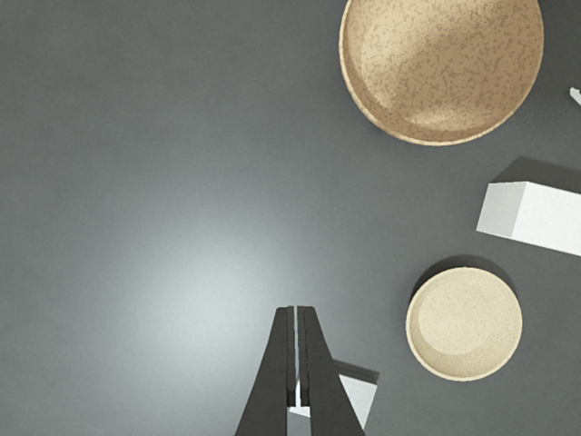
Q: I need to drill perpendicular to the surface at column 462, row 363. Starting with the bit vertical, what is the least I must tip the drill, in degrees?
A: 48 degrees
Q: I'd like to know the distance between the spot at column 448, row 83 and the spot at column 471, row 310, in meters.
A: 0.18 m
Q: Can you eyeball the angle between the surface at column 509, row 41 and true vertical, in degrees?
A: 37 degrees
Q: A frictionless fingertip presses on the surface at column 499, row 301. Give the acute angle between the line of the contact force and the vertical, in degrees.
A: 49 degrees
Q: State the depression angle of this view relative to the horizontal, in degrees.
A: 86 degrees
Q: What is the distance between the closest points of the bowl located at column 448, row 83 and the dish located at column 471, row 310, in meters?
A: 0.09 m
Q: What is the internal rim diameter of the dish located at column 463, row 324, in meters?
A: 0.08 m
